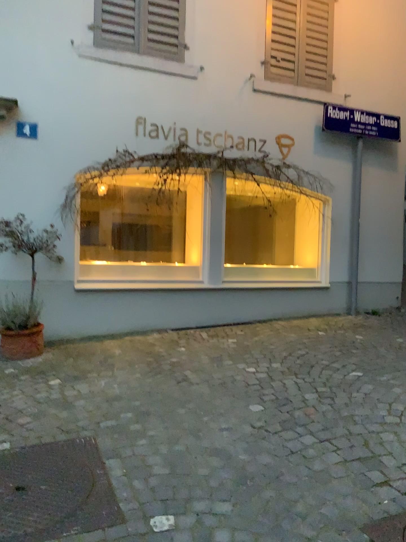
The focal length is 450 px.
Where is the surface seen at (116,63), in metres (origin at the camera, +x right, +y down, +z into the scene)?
(-0.91, -2.13, 4.76)

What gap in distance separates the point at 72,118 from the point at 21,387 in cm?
273

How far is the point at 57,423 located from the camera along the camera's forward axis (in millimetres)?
2703

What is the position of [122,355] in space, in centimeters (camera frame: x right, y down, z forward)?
(-71, 81, 399)

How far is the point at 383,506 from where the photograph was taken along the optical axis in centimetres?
199

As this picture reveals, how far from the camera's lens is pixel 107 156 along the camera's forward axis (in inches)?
187

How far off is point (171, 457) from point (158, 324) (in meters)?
2.60

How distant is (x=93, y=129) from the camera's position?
4.68 metres

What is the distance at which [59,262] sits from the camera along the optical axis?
4.65m

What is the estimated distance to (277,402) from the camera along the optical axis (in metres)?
3.03

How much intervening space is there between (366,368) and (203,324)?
1912mm

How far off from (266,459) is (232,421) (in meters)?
0.45

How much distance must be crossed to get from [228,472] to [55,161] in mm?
3514

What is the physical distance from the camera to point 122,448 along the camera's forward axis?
2.43m

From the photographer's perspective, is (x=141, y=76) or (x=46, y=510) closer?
(x=46, y=510)

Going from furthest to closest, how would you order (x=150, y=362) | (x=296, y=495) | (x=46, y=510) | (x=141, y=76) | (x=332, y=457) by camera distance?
(x=141, y=76) > (x=150, y=362) > (x=332, y=457) > (x=296, y=495) > (x=46, y=510)

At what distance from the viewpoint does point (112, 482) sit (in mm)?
2123

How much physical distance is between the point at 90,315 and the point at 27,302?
2.54 ft

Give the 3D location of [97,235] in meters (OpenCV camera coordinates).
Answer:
(-1.15, -0.33, 4.94)

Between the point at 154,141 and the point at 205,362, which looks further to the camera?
the point at 154,141

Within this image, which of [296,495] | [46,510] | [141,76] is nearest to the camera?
[46,510]

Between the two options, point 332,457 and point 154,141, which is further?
point 154,141

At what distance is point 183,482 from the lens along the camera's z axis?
2.13 m
